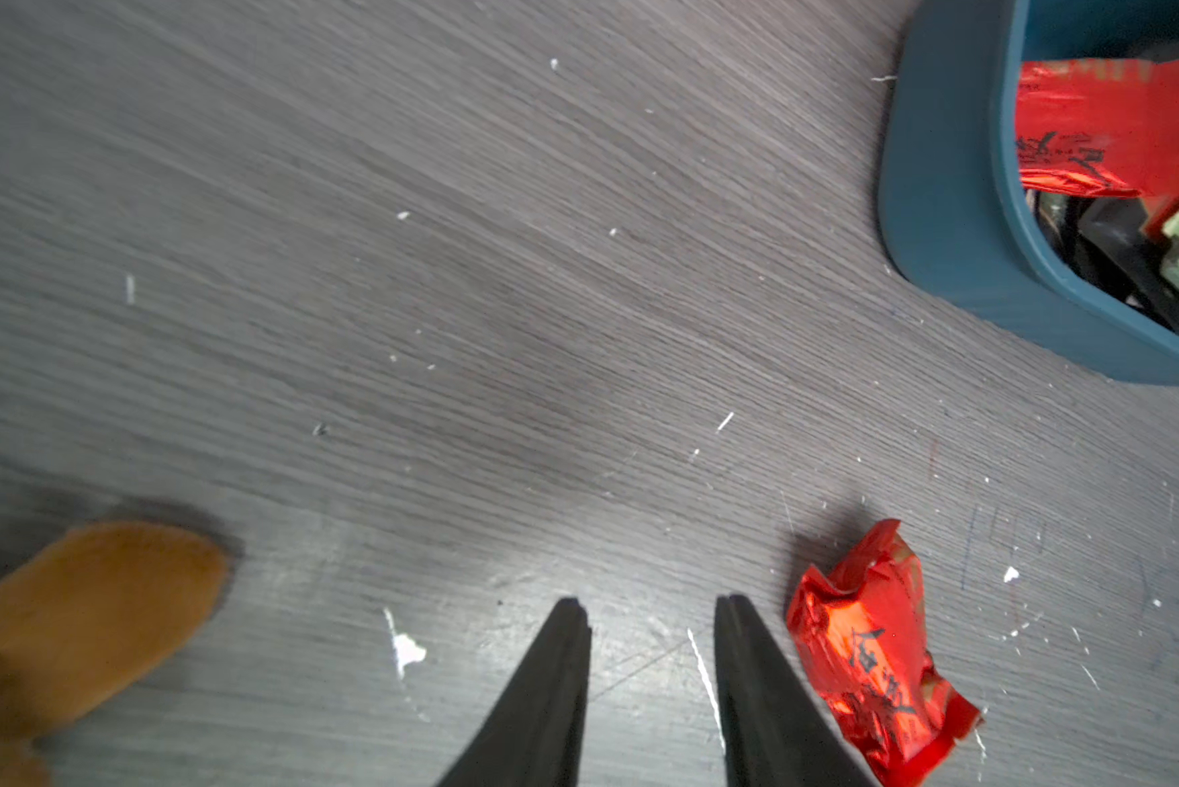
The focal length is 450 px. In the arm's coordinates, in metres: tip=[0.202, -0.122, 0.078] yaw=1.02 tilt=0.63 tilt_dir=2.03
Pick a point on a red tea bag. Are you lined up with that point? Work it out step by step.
Red tea bag: at (854, 620)
Going straight down, the gripper lands at: (572, 538)
Offset right in the image ≈ 0.099 m
Offset up in the image ≈ -0.031 m
Image right, in the arm's axes = (cos(yaw), sin(yaw)) = (cos(1.02), sin(1.02)) = (0.523, 0.852)
Image up, in the arm's axes = (-sin(yaw), cos(yaw)) = (-0.852, 0.523)
Move = offset right × image right + offset up × image up = 0.099 × (0.523, 0.852) + (-0.031) × (-0.852, 0.523) = (0.078, 0.068) m
New position = tip + move = (0.202, -0.122) + (0.078, 0.068) = (0.280, -0.054) m
Length of the move = √(0.078² + 0.068²) = 0.103 m
Lined up (within 0.02 m)? 0.103 ≥ 0.02, so no
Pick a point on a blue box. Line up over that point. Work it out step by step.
Blue box: at (970, 251)
Going straight down, the gripper lands at: (572, 538)
Offset right in the image ≈ 0.140 m
Offset up in the image ≈ 0.097 m
Image right, in the arm's axes = (cos(yaw), sin(yaw)) = (cos(1.02), sin(1.02)) = (0.523, 0.852)
Image up, in the arm's axes = (-sin(yaw), cos(yaw)) = (-0.852, 0.523)
Move = offset right × image right + offset up × image up = 0.140 × (0.523, 0.852) + 0.097 × (-0.852, 0.523) = (-0.009, 0.170) m
New position = tip + move = (0.202, -0.122) + (-0.009, 0.170) = (0.193, 0.048) m
Length of the move = √((-0.009)² + 0.170²) = 0.170 m
Lined up before the move (within 0.02 m)? 0.170 ≥ 0.02, so no
